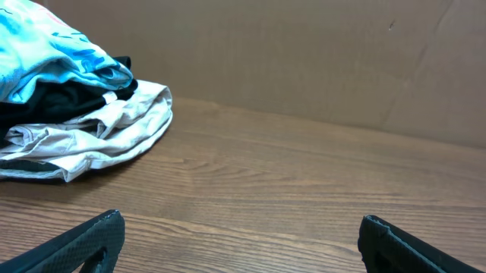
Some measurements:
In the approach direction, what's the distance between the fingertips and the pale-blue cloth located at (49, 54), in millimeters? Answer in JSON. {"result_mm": 207}
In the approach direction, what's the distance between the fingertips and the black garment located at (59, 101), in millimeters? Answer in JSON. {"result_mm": 198}
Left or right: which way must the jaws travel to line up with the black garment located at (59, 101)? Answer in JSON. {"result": "left"}
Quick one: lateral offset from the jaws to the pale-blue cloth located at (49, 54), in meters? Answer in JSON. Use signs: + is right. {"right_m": -0.211}
